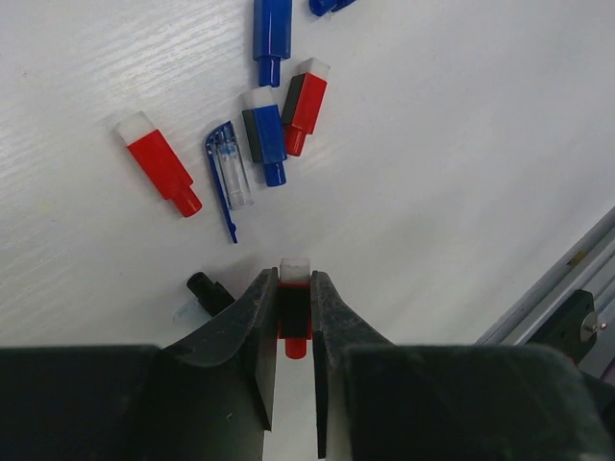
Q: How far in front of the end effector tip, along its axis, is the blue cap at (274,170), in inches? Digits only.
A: 1.6
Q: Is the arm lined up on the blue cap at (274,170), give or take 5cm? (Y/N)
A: Y
